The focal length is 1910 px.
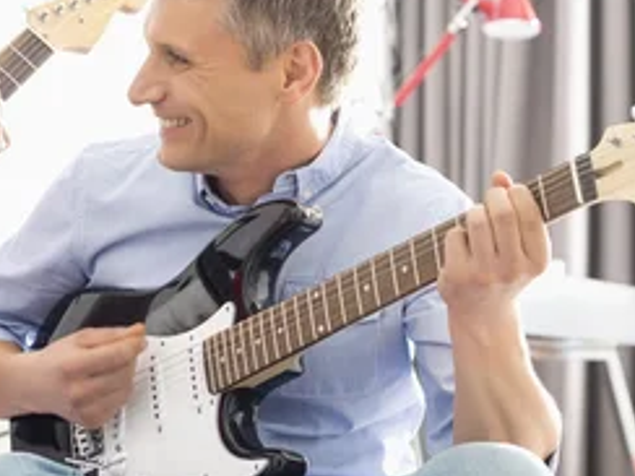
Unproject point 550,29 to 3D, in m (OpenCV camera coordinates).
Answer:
(0.43, -0.38, 3.52)

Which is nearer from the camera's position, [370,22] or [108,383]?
[108,383]

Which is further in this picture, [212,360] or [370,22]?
[370,22]

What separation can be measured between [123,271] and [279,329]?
0.75ft

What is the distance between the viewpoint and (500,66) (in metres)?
3.52

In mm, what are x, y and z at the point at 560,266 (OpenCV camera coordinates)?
(379, 45, 2989)

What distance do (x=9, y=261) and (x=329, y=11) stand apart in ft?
1.26

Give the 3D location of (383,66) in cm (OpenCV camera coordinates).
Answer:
(13, -32, 362)

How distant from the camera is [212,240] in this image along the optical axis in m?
1.68

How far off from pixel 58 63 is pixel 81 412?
1246 millimetres

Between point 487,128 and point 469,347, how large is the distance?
6.76 ft

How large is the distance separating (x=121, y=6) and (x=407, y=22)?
1.74 metres

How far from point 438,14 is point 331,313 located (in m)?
2.10

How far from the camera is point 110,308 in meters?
1.71

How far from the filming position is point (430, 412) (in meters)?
1.66

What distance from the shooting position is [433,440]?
1673mm

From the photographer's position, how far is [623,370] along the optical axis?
3.42 m

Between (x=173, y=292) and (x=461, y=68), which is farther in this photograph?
(x=461, y=68)

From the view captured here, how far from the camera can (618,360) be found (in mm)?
3157

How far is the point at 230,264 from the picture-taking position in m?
1.64

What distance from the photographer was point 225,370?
161 centimetres
